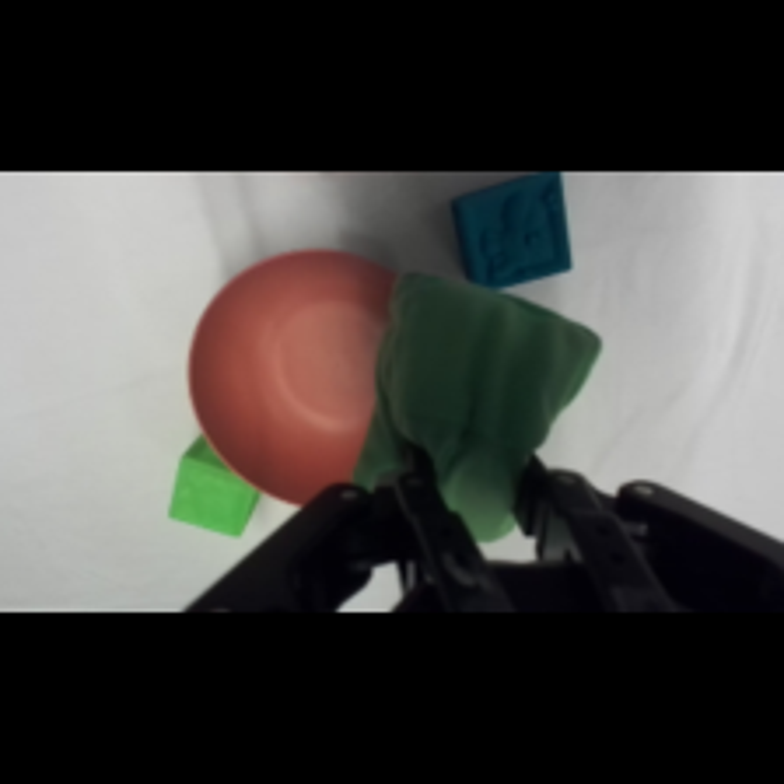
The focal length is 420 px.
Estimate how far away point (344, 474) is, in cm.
32.7
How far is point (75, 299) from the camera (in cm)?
31.4
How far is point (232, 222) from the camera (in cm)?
28.9
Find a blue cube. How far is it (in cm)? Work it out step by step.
Position in the image: (512, 232)
Endpoints: (463, 242), (566, 221)
Span in the image = √((566 − 463)² + (242 − 221)²) = 105 px
Physical span ≈ 5.8 cm
Distance from the camera = focal length × physical span ÷ span in the image = 420 × 5.8 ÷ 105 = 23.2 cm
